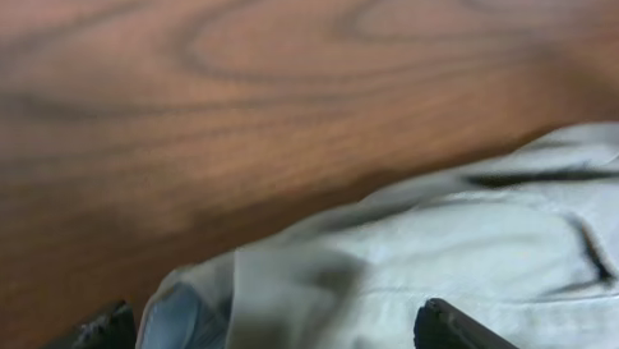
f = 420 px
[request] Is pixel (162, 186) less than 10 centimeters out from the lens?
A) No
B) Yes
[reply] A)
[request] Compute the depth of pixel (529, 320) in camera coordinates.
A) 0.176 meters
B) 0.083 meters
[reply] A)
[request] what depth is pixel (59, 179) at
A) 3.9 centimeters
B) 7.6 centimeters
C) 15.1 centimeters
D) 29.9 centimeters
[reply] C)
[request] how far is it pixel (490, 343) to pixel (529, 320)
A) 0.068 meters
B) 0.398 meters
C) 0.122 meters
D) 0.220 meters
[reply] C)
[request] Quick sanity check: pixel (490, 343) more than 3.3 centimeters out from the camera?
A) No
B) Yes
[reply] B)
